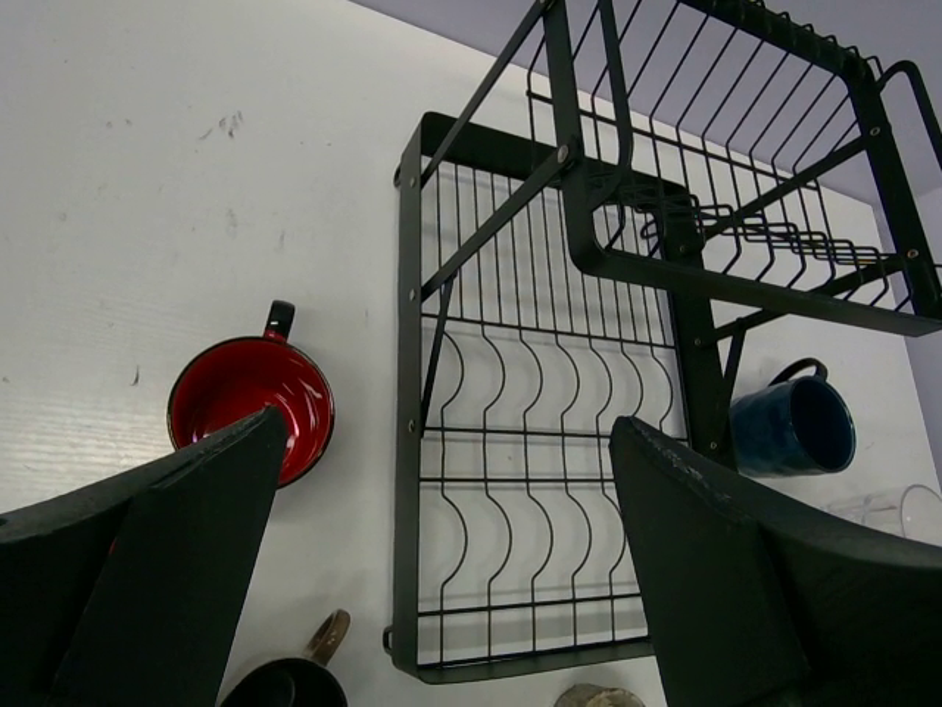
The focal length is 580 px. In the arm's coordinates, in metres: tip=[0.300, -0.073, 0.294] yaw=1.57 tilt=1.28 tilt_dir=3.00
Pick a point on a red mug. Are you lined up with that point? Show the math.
Red mug: pixel (243, 374)
Going straight down, the gripper lands at: (284, 517)
Gap right in the picture ≈ -0.042 m
Gap up in the picture ≈ 0.083 m
Picture right, in the arm's axes = (cos(yaw), sin(yaw)) = (cos(1.57), sin(1.57)) = (0.001, 1.000)
Picture up, in the arm's axes = (-sin(yaw), cos(yaw)) = (-1.000, 0.001)
Move = gap right × picture right + gap up × picture up = -0.042 × (0.001, 1.000) + 0.083 × (-1.000, 0.001) = (-0.083, -0.042) m
New position = tip + move = (0.300, -0.073) + (-0.083, -0.042) = (0.217, -0.115) m
Length of the move = √((-0.083)² + (-0.042)²) = 0.093 m
Lined up (within 0.02 m)? 0.093 ≥ 0.02, so no
